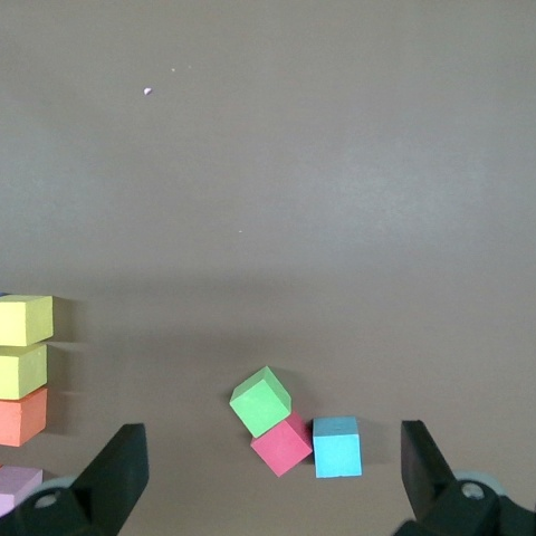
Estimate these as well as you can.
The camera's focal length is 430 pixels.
Were the photo printed and hung upside down on a wall, which of the yellow block at (12, 321) or the light blue cube at (337, 443) would be seen nearer the ceiling?
the light blue cube

If you cut the picture in two and binned the half without the orange block at (9, 423), which half, left or right, did you bin?
right

Which of the yellow block at (12, 321) or the light blue cube at (337, 443) does not have the other one to its right, from the camera's view?
the light blue cube

If every pixel's x is replaced by image width minus x, does the orange block at (9, 423) then sit to the right or left of the light blue cube at (337, 443)?
right

Which side border of the image, left or right, has less space between it and the yellow block at (12, 321)?
left

If the photo is cropped starting at the lower edge, would the pink block at (283, 447) be removed before the yellow block at (12, 321)?
yes

